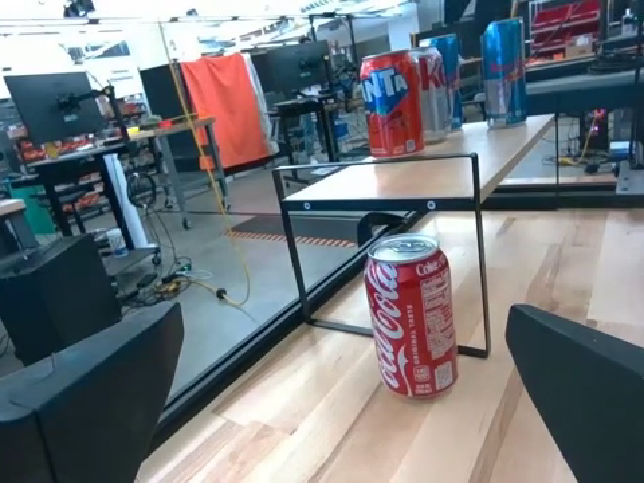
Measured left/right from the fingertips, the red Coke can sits 67 mm right.
